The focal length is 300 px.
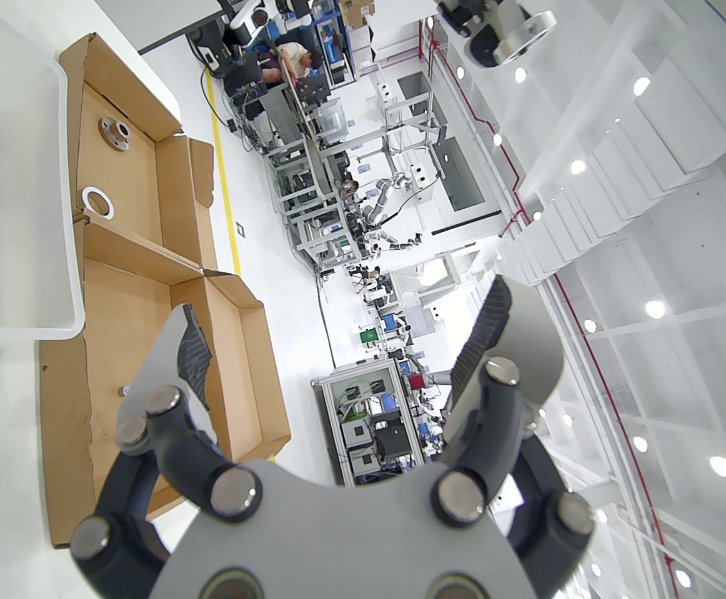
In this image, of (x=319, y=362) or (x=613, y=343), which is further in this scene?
(x=613, y=343)

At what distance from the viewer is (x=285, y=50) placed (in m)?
3.337

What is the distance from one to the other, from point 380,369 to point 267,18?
377.8cm

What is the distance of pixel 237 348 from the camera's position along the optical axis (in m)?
0.614

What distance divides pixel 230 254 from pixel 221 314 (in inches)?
71.55

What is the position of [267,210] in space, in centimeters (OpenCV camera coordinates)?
(-109.6, -99.5, 329.1)

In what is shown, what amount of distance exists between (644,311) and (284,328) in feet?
14.295

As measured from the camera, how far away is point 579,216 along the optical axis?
329.8 centimetres

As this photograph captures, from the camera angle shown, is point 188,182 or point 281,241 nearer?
point 188,182

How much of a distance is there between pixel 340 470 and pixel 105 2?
355.8 cm

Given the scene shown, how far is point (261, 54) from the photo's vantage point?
3387 millimetres

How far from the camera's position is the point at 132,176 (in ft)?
1.580

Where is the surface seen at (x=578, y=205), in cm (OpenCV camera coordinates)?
(238.7, -104.9, 326.7)

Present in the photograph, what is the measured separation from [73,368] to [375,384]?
9.707ft

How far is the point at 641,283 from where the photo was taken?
3.560 m

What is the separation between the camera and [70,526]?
234 mm

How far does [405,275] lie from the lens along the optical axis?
6.140m

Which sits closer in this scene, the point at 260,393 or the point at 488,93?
the point at 260,393

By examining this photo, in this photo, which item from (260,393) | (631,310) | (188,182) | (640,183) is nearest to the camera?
(188,182)

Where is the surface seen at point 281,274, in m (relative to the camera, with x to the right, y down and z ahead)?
(-0.889, -0.263, 3.136)

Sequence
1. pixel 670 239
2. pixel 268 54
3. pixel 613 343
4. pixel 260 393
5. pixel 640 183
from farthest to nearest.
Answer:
pixel 613 343 → pixel 268 54 → pixel 670 239 → pixel 640 183 → pixel 260 393

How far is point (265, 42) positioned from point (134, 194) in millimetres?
4259

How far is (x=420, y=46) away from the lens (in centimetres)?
582.9
